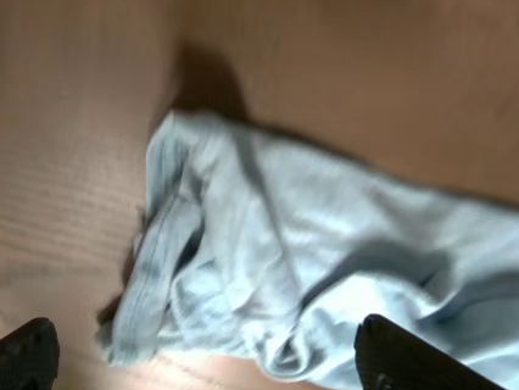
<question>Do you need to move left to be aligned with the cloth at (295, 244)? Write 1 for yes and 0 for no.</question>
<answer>0</answer>
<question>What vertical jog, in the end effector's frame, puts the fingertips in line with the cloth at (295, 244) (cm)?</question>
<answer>down 5.6</answer>
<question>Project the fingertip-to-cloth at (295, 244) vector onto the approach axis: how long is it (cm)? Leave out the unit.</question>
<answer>12.7</answer>
